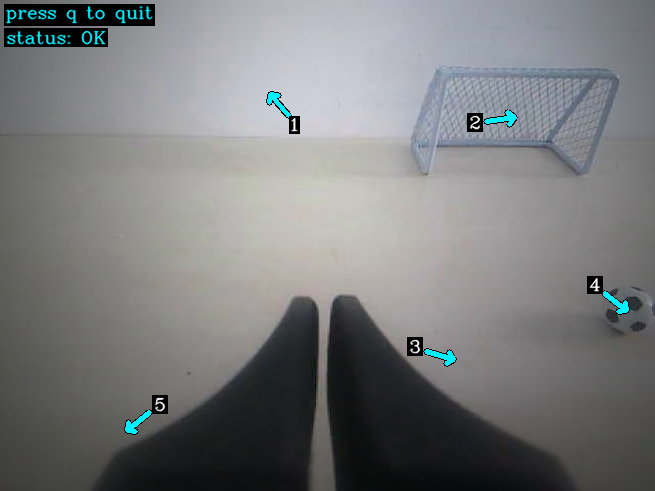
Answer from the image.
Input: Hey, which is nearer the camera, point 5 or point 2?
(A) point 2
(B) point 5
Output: (B)
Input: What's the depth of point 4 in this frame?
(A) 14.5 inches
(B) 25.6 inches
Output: (A)
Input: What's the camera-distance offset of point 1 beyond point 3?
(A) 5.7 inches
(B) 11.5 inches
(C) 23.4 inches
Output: (B)
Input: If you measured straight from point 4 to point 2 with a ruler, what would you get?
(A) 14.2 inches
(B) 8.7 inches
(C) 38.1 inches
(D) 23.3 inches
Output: (A)
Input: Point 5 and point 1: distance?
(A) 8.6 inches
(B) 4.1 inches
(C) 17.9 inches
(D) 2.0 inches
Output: (C)
